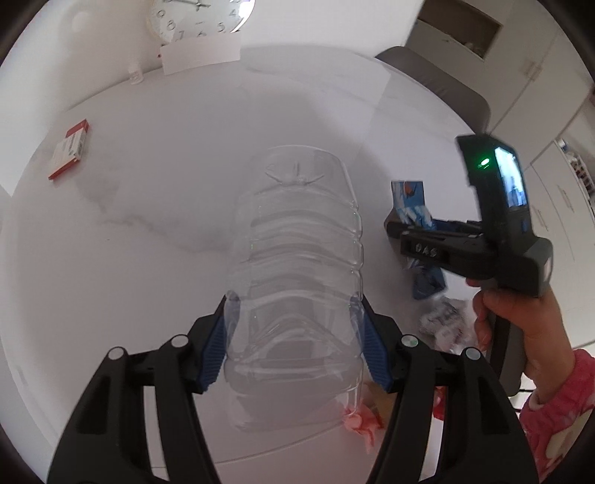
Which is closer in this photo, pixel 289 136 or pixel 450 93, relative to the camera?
pixel 289 136

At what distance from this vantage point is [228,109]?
329 mm

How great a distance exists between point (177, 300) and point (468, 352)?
233mm

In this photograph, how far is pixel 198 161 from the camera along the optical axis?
276 millimetres

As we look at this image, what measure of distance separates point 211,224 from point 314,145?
0.185m

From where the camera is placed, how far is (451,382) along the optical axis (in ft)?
0.192

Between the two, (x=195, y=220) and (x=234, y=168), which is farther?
(x=234, y=168)

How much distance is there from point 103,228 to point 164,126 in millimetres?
193

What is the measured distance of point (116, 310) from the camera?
0.186 metres

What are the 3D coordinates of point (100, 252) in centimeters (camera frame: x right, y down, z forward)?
(-23.5, 1.3, 20.6)

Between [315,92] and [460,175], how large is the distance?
0.334m

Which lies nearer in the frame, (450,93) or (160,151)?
(160,151)

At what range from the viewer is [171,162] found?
270 mm

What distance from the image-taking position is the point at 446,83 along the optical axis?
0.530 m

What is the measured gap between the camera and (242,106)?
0.337 m

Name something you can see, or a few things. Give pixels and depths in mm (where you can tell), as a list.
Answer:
- red-and-white box (68, 148)
- clear plastic bottle (297, 260)
- clock (193, 18)
- white marble-veined table (156, 208): 241 mm
- grey chair (439, 86): 541 mm

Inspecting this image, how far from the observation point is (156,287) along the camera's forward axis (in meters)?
0.205

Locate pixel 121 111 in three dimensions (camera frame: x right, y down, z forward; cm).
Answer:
(-35.2, -26.4, 30.9)
